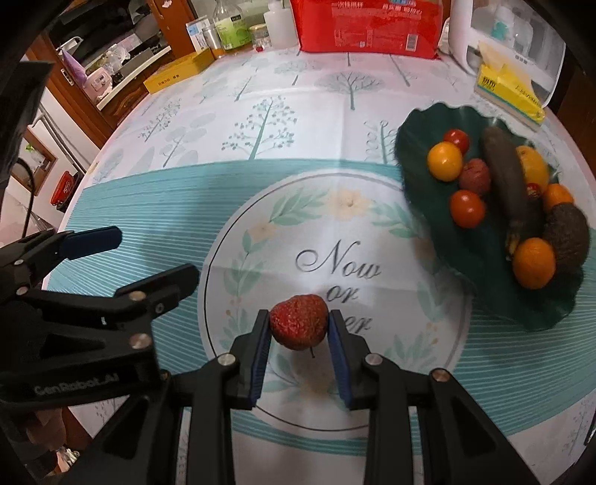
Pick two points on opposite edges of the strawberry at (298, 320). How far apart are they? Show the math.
Physical size ≈ 2.7 cm
Opposite edges: (298, 295), (298, 350)
Size in pixels = 350 − 295 = 55 px
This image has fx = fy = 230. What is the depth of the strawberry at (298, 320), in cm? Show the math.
Distance from the camera = focal length × physical size ÷ size in pixels = 230 × 2.7 ÷ 55 = 11.3 cm
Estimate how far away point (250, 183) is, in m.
0.195
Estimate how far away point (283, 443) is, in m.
0.115
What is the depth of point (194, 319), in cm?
15.7
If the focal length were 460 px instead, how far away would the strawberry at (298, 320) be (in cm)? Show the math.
Distance from the camera = focal length × physical size ÷ size in pixels = 460 × 2.7 ÷ 55 = 22.6 cm
